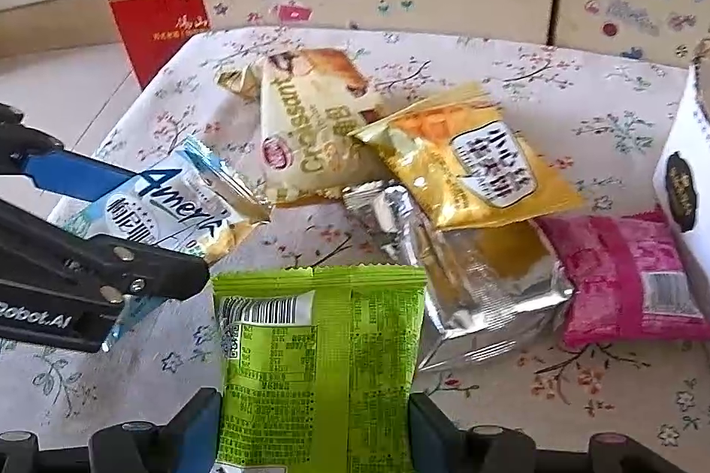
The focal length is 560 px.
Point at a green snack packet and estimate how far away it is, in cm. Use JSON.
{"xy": [321, 377], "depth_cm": 14.6}
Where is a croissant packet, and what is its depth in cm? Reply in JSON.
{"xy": [314, 129], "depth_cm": 24.4}
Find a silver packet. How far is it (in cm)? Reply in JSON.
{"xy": [479, 279], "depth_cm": 20.0}
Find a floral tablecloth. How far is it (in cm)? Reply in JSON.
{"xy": [554, 384], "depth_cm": 19.8}
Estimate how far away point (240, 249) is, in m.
0.26
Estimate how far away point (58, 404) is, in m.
0.22
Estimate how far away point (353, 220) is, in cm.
26.4
